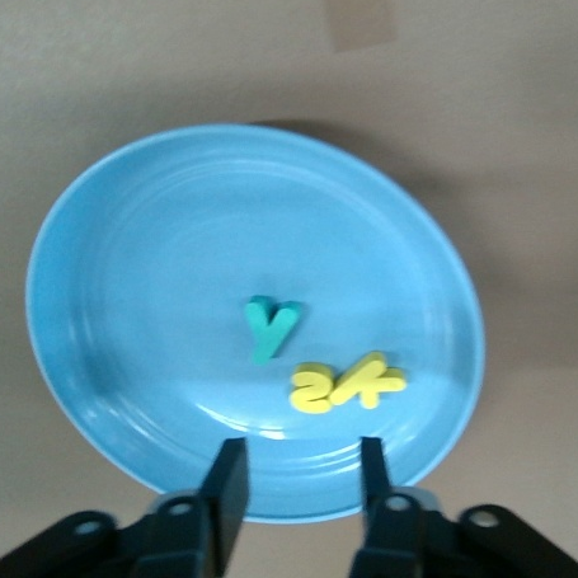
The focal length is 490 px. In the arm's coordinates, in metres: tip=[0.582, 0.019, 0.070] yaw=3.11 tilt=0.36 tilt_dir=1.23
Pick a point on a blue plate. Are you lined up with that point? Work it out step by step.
Blue plate: pixel (196, 221)
Spot straight below the gripper: (329, 346)
Error right in the image ≈ -0.056 m
Error up in the image ≈ 0.061 m
Image right, in the arm's axes = (cos(yaw), sin(yaw)) = (cos(3.11), sin(3.11)) = (-1.000, 0.032)
Image up, in the arm's axes = (-sin(yaw), cos(yaw)) = (-0.032, -1.000)
Move = error right × image right + error up × image up = -0.056 × (-1.000, 0.032) + 0.061 × (-0.032, -1.000) = (0.054, -0.063) m
New position = tip + move = (0.582, 0.019) + (0.054, -0.063) = (0.636, -0.044) m
Distance to move = √(0.054² + (-0.063)²) = 0.083 m
Lined up (within 0.02 m)? 0.083 ≥ 0.02, so no
